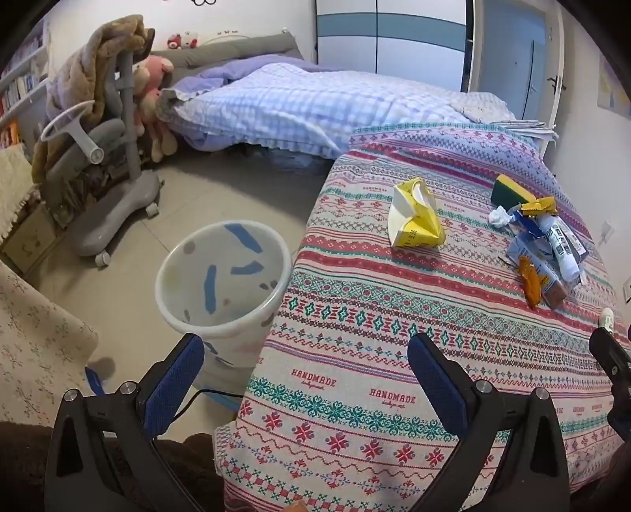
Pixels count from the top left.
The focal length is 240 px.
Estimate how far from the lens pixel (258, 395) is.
18.6 centimeters

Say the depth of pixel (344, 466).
13.6 centimeters

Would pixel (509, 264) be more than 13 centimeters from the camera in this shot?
Yes

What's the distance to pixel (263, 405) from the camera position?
17.9 centimeters

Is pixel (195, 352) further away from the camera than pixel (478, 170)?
No

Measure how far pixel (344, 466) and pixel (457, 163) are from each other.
53.0 centimeters

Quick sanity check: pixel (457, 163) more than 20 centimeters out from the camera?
Yes

